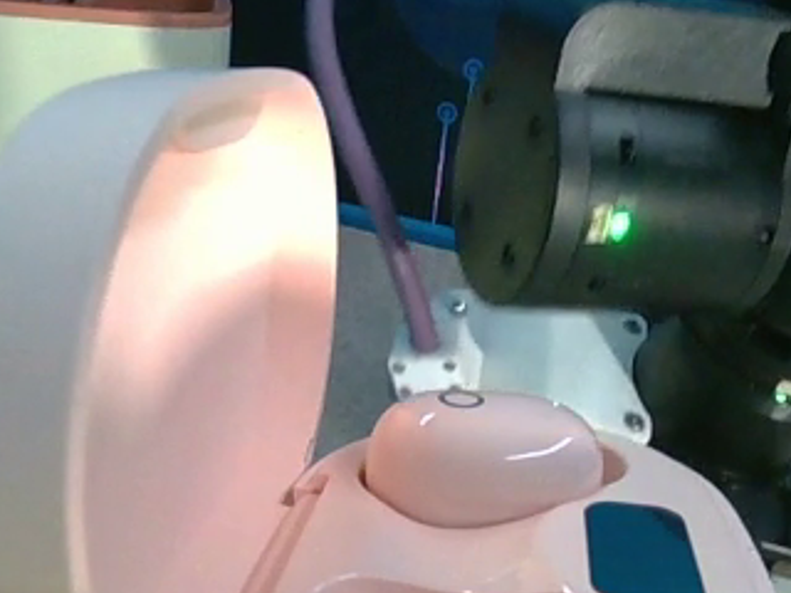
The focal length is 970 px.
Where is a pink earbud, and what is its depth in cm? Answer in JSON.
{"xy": [458, 458], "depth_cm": 7.8}
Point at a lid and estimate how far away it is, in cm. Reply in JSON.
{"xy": [134, 317], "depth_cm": 6.5}
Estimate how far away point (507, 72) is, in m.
0.20
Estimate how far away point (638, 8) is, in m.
0.18
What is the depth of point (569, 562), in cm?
7.0
